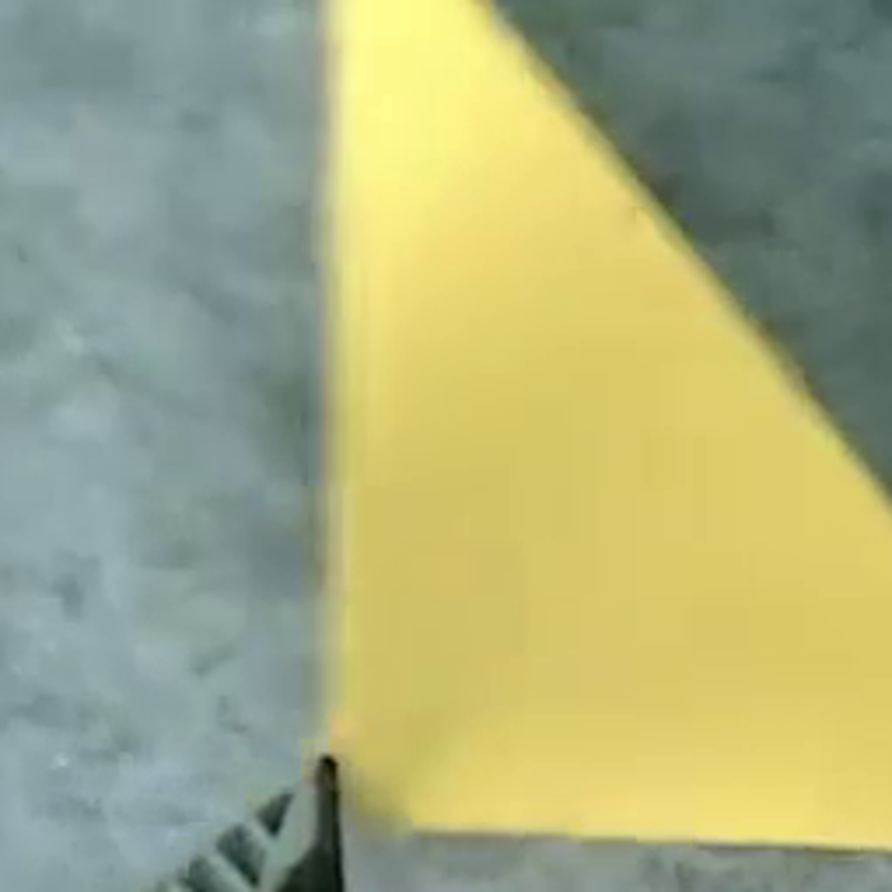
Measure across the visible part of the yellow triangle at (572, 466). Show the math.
Actual size ≈ 4.1 cm
Edge pixels: (331, 658), (751, 326)
Size in the image = sqrt((751 - 331)^2 + (658 - 326)^2) = 535 px
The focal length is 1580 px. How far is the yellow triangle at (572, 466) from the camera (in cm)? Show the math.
Depth = focal length * actual size / size in the image = 1580 * 4.1 / 535 = 12.1 cm
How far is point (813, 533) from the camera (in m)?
0.121
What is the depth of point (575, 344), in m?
0.112
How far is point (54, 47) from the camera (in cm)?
10.0
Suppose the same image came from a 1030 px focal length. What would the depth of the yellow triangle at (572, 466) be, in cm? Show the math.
Depth = focal length * actual size / size in the image = 1030 * 4.1 / 535 = 7.9 cm
